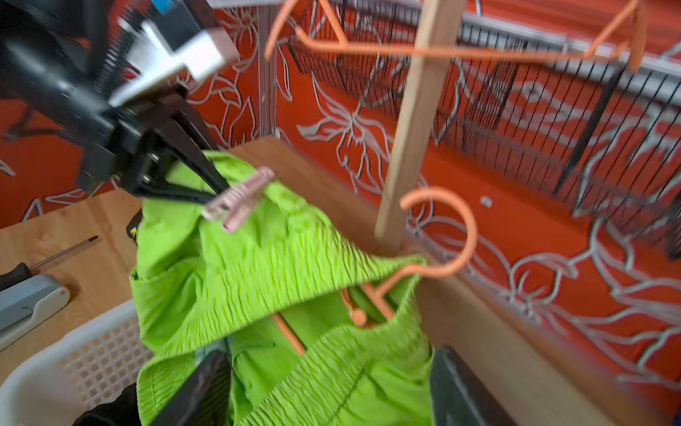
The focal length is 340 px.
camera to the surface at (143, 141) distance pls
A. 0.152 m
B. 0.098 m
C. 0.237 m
C.
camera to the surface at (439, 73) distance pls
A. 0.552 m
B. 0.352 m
B.
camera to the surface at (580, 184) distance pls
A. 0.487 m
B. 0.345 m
A.
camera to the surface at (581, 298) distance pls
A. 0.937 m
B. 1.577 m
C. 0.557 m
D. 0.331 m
C.
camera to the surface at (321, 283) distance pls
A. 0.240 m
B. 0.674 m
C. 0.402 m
A.
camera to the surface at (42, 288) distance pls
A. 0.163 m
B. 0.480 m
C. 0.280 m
B.
